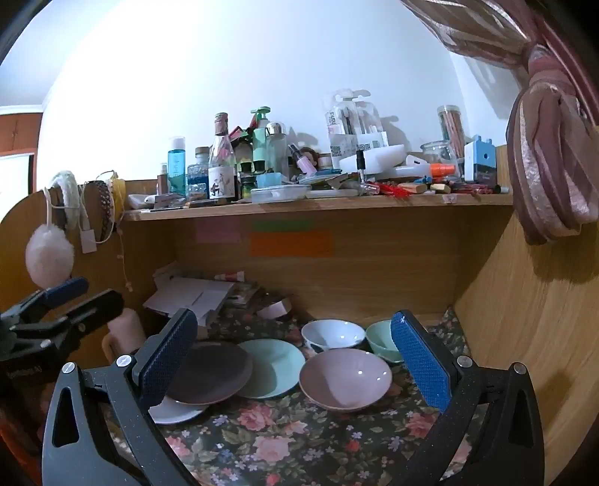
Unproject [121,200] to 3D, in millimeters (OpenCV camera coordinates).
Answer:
(-371, -104, 396)

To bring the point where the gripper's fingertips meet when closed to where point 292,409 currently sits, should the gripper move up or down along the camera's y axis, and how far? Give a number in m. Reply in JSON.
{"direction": "down", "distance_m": 0.240}

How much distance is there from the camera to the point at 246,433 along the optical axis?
0.906 feet

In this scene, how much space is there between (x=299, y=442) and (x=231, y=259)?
0.48 m

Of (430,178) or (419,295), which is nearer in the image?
(430,178)

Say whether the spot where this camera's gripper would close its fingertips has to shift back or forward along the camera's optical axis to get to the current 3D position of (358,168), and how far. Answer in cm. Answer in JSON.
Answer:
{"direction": "forward", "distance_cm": 16.5}

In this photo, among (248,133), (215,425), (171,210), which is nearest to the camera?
(215,425)

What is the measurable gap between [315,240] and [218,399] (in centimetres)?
39.9

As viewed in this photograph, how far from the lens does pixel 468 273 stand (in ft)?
1.34

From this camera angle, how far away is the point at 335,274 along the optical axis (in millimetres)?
554

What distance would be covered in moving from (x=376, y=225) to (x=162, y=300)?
543 mm

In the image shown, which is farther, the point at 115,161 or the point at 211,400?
the point at 115,161

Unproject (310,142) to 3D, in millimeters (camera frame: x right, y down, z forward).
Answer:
(42, -247, 505)

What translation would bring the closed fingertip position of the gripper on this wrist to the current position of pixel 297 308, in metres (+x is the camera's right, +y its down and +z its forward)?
(0.013, 0.122, 0.473)

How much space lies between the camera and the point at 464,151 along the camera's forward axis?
1.090 feet

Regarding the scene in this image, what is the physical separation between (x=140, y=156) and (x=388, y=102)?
0.78m

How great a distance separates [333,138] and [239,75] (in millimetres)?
357

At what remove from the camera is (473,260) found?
38.5cm

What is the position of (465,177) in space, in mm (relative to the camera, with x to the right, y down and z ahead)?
(314, -129, 321)

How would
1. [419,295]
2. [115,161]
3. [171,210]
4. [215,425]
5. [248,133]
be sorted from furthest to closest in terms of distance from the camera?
[115,161]
[419,295]
[248,133]
[171,210]
[215,425]

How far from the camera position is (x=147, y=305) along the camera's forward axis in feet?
1.59

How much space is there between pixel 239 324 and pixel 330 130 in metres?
0.47

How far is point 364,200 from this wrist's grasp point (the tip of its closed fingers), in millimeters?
211

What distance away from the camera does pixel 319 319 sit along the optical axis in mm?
560

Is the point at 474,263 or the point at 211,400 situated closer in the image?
the point at 211,400

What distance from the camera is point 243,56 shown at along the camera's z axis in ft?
1.56

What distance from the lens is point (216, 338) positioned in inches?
19.85
